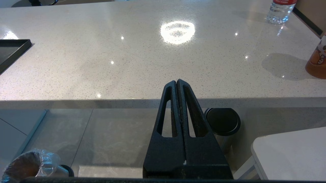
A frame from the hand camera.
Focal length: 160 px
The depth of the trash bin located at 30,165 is eighty-nine centimetres.
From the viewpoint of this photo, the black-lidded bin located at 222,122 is eighty-nine centimetres away.
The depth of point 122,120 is one hundred twenty-eight centimetres.
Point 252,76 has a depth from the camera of thirty-nine centimetres.
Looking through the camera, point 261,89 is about thirty-six centimetres away.
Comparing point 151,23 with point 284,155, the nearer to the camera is point 284,155.
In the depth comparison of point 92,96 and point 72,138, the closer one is point 92,96.
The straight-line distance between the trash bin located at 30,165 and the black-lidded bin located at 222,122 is one hundred eight centimetres.
